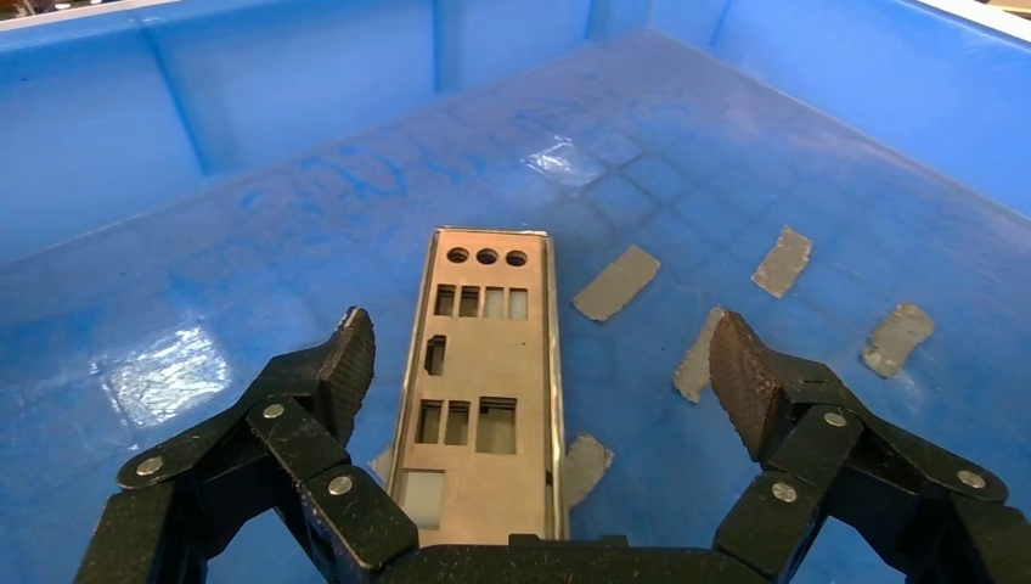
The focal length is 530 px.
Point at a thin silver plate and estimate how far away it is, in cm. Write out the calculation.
Position in the image: (484, 378)
Edges: (403, 388), (561, 380)
Apparent span = sqrt((561 - 403)^2 + (388 - 380)^2) = 158 px
Actual span ≈ 5.0 cm
Distance from the camera = focal length * actual span / apparent span = 530 * 5.0 / 158 = 16.8 cm
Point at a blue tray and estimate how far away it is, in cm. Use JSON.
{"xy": [305, 207], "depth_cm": 22.8}
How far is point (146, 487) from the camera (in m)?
0.09
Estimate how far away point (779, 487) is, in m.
0.09
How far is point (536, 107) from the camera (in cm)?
29.9
